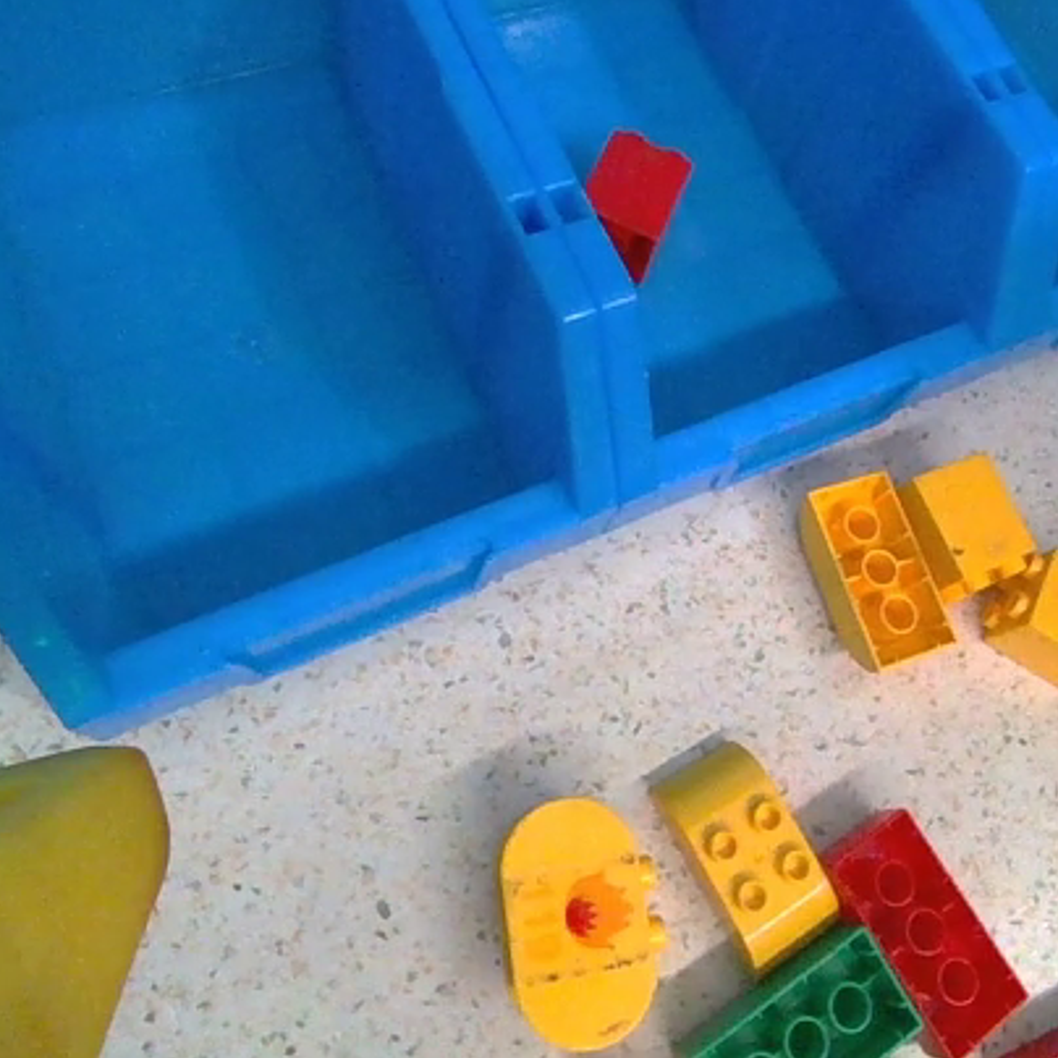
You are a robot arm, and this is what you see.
Prompt: Scrolling through this picture from its upper end, which of the green brick located at x=834, y=1009 or the yellow brick located at x=745, y=847 do you come across first?
A. the green brick
B. the yellow brick
Response: B

Prompt: The yellow brick located at x=745, y=847 would fall on which page of a book spread, left or right, if the image is printed mirrored?
A. left
B. right
Response: A

